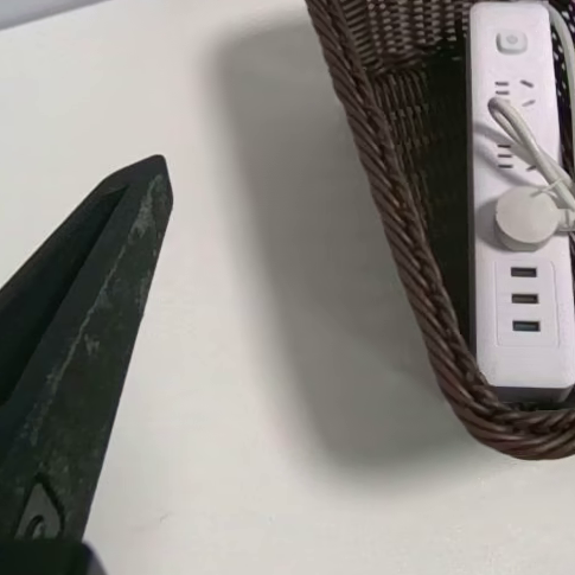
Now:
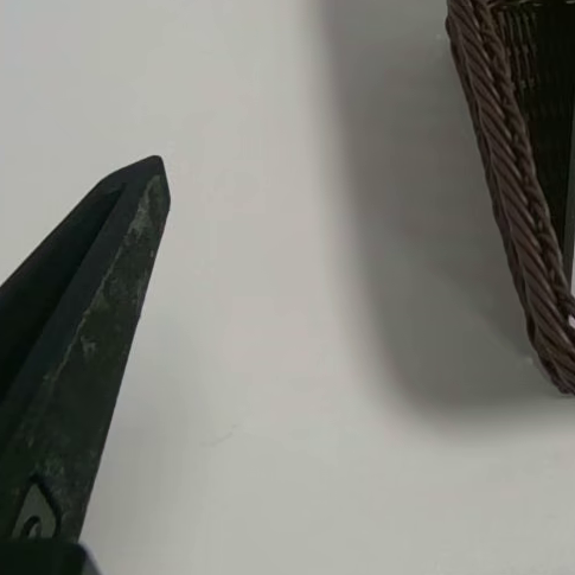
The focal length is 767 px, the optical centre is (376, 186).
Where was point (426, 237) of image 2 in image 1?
[339, 301]
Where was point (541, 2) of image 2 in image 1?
[428, 62]
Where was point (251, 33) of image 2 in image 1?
[154, 119]
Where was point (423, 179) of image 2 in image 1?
[332, 245]
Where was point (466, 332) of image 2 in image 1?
[386, 390]
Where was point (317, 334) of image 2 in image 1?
[241, 411]
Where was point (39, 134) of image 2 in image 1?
out of view
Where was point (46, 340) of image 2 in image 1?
on the gripper
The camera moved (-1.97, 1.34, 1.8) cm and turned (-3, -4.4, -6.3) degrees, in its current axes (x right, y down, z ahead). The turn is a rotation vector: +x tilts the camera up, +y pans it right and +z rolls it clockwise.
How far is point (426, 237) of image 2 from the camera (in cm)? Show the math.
Match in image 1: (339, 301)
Lens distortion: small
Corrected for the turn = (339, 301) rotated by (3, 4.4, 6.3) degrees = (388, 259)
Parallax in x = 388 − 426 = -38 px
Pixels from centre = 388 − 376 = 12 px
Depth = (focal length × move right − pixels from centre × move ahead) ÷ parallax = (767 × (-1.97) − 12 × 1.8) ÷ (-38) = (-1510.99 − 21.6) ÷ (-38) = -1532.59 ÷ (-38) = 40.3 cm
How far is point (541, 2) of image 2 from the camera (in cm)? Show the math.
Match in image 1: (428, 62)
Lens distortion: small
Corrected for the turn = (428, 62) rotated by (3, 4.4, 6.3) degrees = (504, 29)
Parallax in x = 504 − 541 = -37 px
Pixels from centre = 504 − 376 = 128 px
Depth = (focal length × move right − pixels from centre × move ahead) ÷ parallax = (767 × (-1.97) − 128 × 1.8) ÷ (-37) = (-1510.99 − 230.4) ÷ (-37) = -1741.39 ÷ (-37) = 47.1 cm
